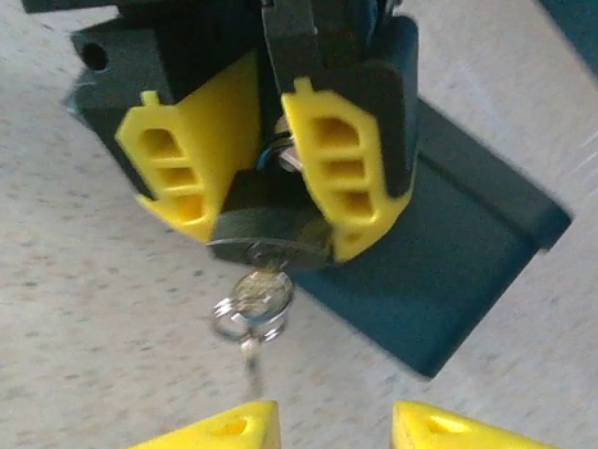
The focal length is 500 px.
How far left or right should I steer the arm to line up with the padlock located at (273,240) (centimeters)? Left: 1.6cm.
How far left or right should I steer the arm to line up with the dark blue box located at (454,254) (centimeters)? Right: 4.0cm.
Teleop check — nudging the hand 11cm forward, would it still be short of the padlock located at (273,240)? No.
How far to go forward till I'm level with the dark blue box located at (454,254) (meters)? 0.078m.
